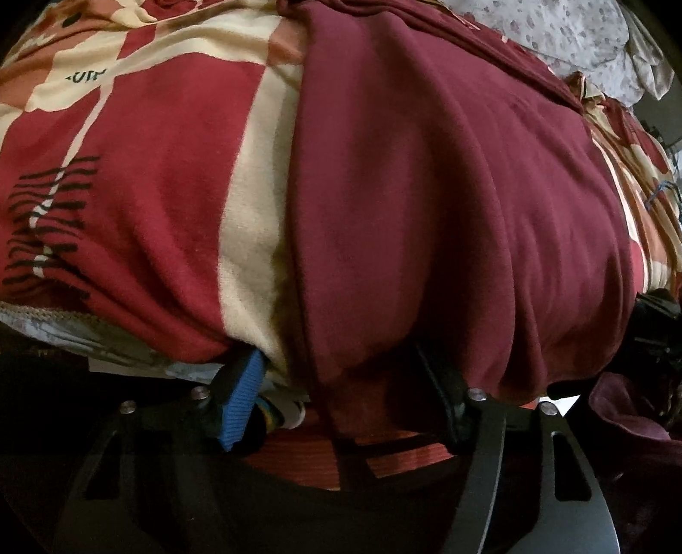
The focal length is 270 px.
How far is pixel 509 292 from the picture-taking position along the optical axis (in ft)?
0.327

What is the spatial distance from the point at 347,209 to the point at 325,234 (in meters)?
0.013

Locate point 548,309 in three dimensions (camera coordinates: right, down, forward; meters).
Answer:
(0.123, 0.019, 0.121)

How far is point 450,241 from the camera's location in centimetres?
10.2

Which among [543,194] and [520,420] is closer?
[520,420]

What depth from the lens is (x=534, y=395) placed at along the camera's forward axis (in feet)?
0.418

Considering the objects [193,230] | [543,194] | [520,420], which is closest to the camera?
[520,420]

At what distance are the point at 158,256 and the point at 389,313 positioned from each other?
9.4 centimetres

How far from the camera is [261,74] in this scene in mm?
111

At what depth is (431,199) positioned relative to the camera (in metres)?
0.104

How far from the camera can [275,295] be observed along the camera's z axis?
10.0cm

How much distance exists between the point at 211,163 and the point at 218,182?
1.1 centimetres

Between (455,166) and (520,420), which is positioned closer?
(520,420)

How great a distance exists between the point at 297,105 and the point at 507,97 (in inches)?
6.61

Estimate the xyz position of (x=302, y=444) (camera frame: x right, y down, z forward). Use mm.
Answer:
(-82, 362, 488)

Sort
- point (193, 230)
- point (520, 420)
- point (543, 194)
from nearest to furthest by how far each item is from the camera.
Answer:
point (520, 420)
point (193, 230)
point (543, 194)

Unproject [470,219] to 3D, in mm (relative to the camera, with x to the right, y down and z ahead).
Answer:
(53, -23, 98)

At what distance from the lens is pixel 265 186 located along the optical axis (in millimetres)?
100

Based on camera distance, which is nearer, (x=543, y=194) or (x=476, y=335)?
(x=476, y=335)

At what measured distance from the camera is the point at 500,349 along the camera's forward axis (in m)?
0.106

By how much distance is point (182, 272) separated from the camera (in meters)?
0.086

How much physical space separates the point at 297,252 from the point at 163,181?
67mm

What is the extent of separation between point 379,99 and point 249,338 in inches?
4.83
